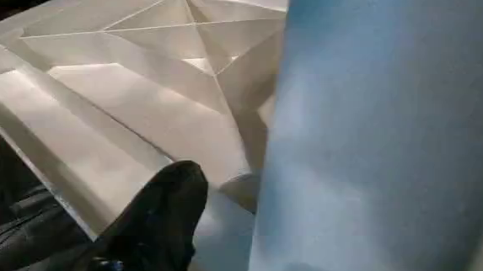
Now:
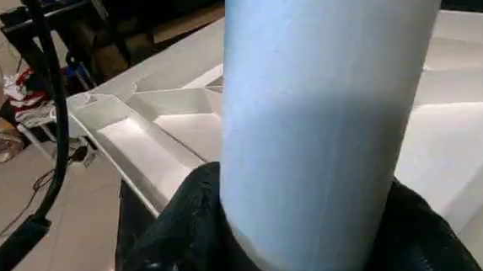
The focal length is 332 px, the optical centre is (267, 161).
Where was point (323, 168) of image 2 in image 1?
out of view
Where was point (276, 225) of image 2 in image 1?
out of view
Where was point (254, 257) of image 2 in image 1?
out of view
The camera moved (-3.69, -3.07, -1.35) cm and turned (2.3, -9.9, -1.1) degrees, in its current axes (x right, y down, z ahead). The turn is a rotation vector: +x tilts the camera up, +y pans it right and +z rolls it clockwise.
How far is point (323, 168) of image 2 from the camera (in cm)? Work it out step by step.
In image 1: out of view, so can't triangulate
Estimated depth ≈ 6.2 cm
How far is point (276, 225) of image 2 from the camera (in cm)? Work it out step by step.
In image 1: out of view, so can't triangulate
Estimated depth ≈ 6.8 cm
